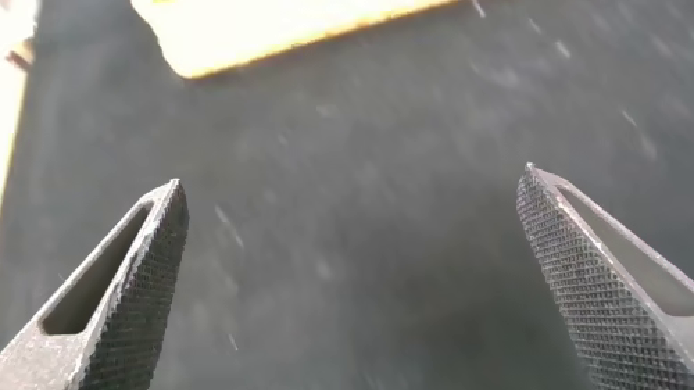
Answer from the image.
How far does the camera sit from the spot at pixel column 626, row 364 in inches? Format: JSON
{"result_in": 3.4}

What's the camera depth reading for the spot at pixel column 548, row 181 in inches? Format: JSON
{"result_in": 4.5}

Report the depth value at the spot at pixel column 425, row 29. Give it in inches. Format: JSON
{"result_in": 17.3}

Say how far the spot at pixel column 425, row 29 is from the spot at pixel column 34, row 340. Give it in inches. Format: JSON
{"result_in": 17.0}

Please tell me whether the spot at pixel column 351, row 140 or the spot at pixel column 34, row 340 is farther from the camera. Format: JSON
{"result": "spot at pixel column 351, row 140"}

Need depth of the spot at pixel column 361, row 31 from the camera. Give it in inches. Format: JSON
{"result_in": 17.8}

